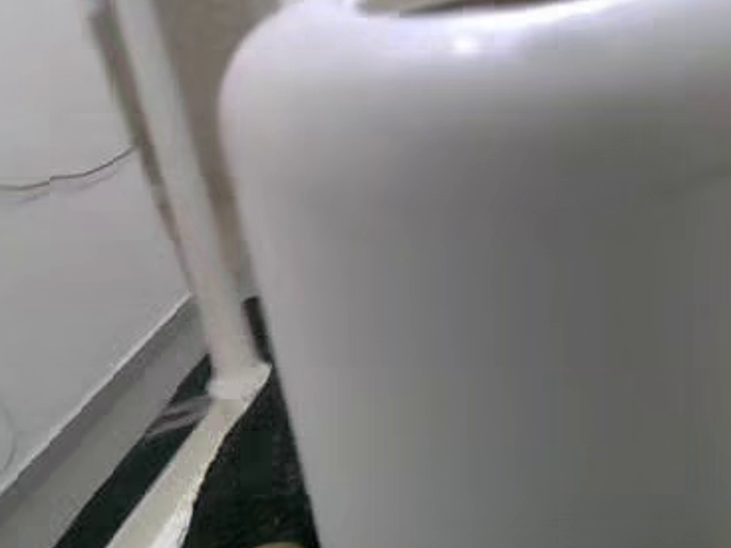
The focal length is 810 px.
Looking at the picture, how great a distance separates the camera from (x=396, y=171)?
0.050 m

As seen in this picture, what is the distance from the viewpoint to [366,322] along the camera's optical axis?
55 millimetres

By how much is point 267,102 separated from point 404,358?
0.78 inches

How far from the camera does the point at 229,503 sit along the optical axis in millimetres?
68

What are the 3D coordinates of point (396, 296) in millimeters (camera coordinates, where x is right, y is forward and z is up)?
(2, 53, -1)

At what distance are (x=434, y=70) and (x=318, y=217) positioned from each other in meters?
0.013

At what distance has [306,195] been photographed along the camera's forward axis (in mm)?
54

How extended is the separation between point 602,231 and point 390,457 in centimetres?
2.3

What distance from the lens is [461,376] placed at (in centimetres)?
5.4

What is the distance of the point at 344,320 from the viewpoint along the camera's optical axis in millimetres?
56

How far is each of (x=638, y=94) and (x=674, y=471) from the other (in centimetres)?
2.7

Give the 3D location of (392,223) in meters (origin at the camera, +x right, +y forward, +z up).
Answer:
(0.002, 0.051, 0.003)

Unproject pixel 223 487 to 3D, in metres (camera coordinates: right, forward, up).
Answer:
(-0.012, 0.070, -0.018)

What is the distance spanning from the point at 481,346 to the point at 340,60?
0.068 ft

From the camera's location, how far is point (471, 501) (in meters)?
0.059

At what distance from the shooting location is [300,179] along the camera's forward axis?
53 millimetres

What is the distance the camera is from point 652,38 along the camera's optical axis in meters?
0.049
